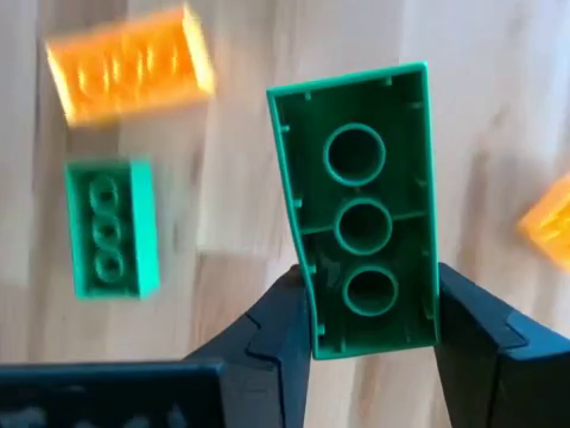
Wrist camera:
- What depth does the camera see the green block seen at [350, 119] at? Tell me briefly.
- From the lens, the green block seen at [350, 119] is about 8.1 cm away.
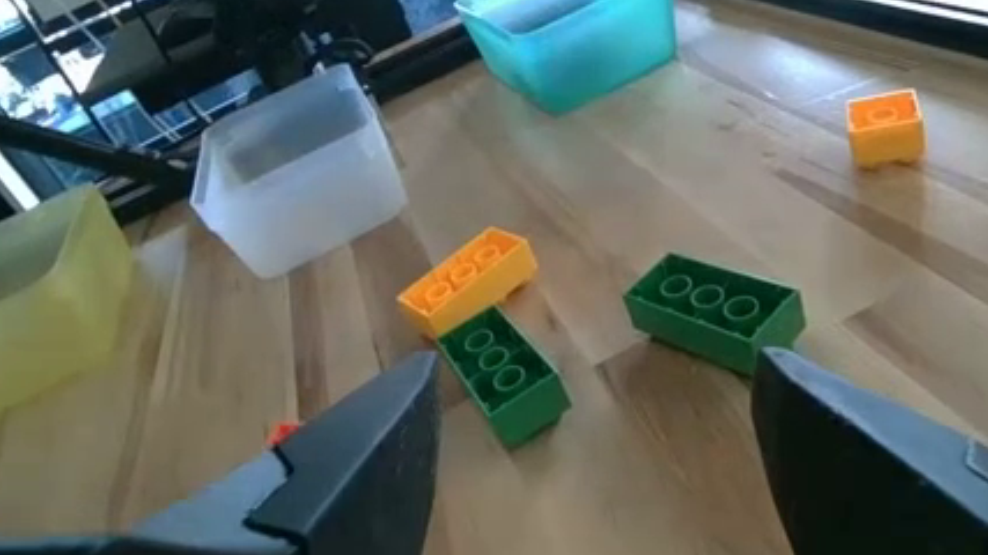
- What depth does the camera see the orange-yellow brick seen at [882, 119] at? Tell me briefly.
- From the lens, the orange-yellow brick seen at [882, 119] is about 35.3 cm away.
